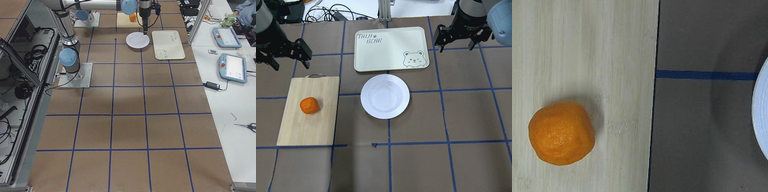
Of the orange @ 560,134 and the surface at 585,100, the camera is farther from the surface at 585,100.
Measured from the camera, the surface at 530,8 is 44.7 centimeters away.
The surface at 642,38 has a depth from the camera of 45.9 centimeters.
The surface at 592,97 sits 46.2 centimeters from the camera.
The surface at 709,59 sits 47.4 centimeters from the camera.
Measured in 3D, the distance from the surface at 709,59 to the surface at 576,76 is 17.0 centimeters.
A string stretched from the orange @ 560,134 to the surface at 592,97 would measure 8.4 centimeters.
